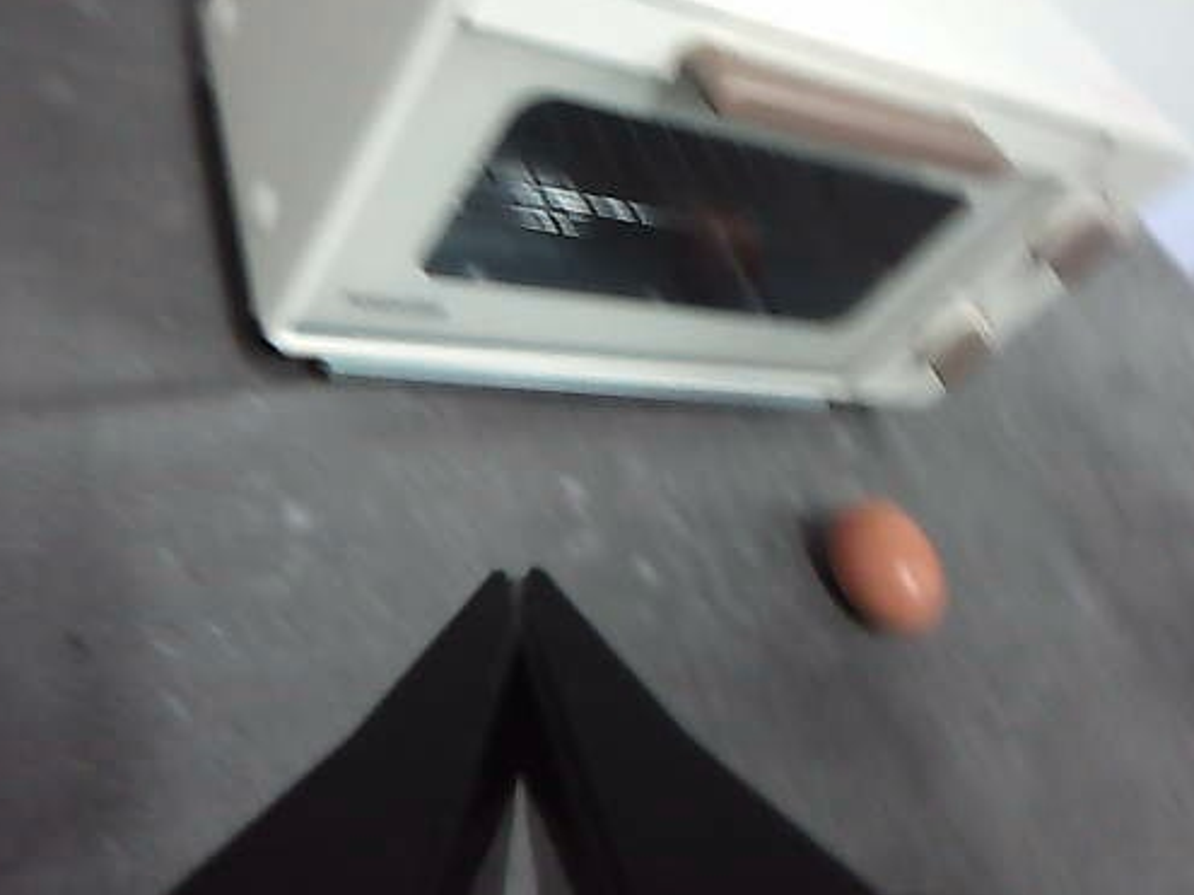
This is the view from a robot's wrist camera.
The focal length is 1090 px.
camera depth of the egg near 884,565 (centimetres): 47.8
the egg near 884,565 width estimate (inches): 1.8
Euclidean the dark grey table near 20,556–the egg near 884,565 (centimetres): 34.3
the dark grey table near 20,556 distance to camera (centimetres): 32.9
